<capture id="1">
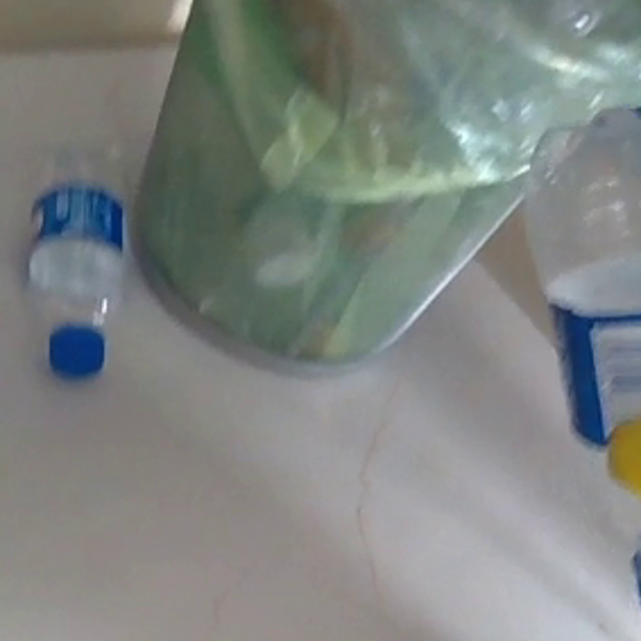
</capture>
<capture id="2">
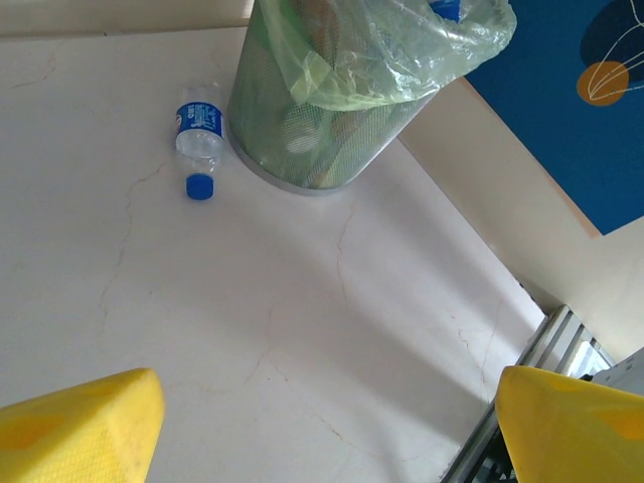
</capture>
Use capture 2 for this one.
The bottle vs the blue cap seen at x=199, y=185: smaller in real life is the blue cap.
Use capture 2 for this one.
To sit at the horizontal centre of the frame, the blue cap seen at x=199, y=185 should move right.
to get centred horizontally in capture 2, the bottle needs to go right.
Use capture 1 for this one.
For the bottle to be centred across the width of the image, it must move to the right.
